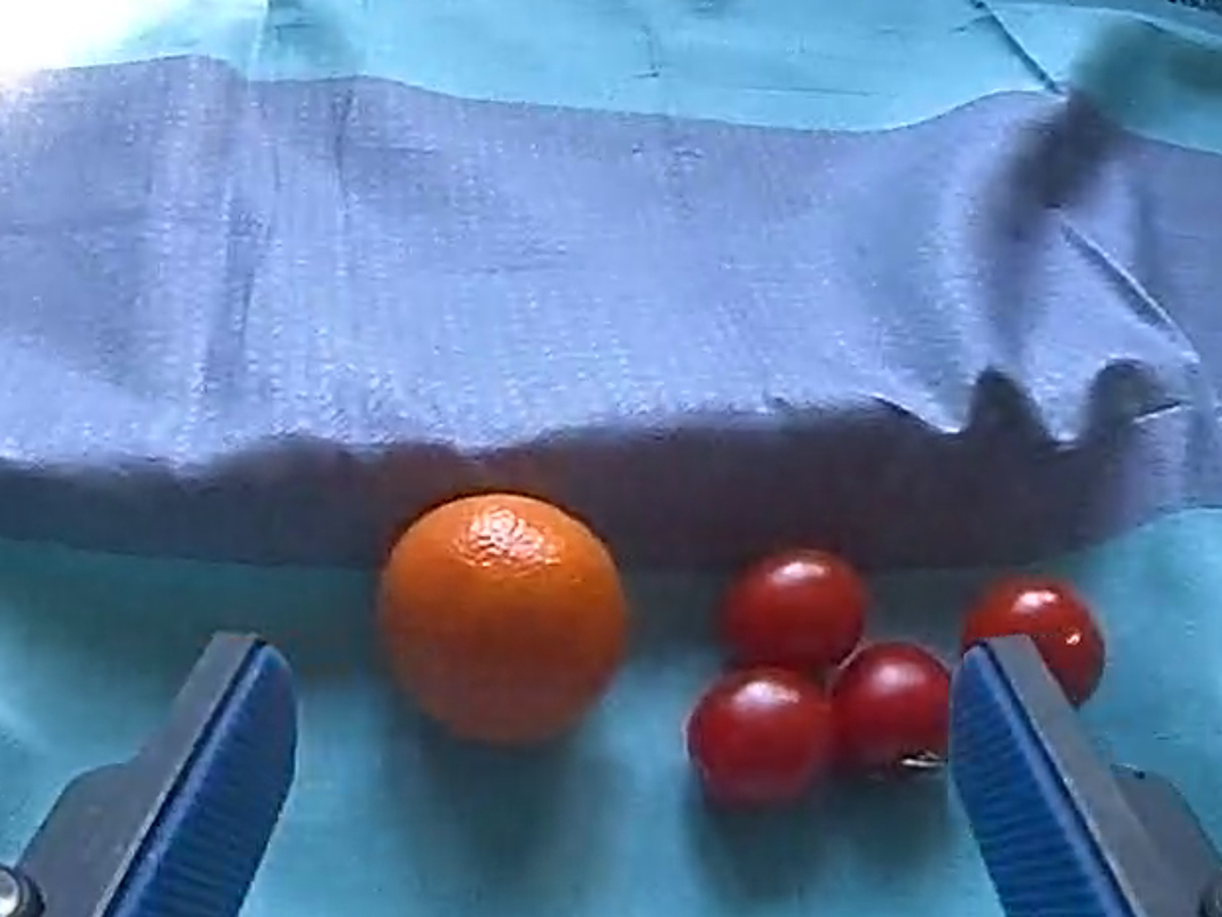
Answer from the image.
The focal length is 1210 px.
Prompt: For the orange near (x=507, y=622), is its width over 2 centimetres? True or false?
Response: true

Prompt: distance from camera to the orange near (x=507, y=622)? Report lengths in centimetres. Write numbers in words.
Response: twenty centimetres

